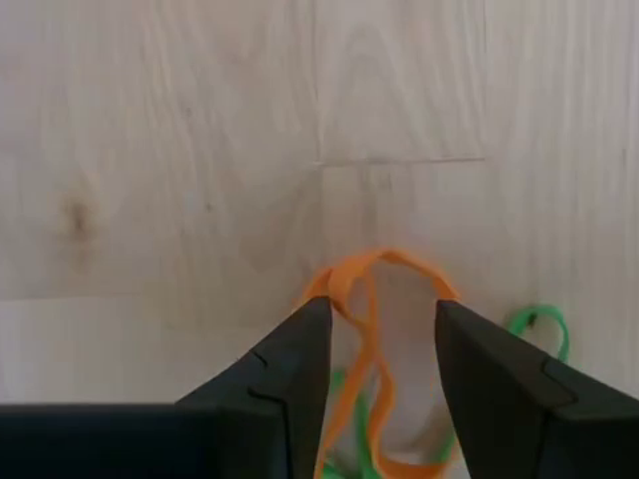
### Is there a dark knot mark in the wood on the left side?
Yes, there is.

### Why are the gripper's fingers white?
The gripper's fingers are actually black, not white.

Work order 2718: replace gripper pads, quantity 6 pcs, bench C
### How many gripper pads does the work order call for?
6 pcs

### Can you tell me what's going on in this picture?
Two black gripper fingers reach over a pale wooden surface where twisted orange and green bands are lying.

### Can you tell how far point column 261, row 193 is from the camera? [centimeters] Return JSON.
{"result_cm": 11.9}

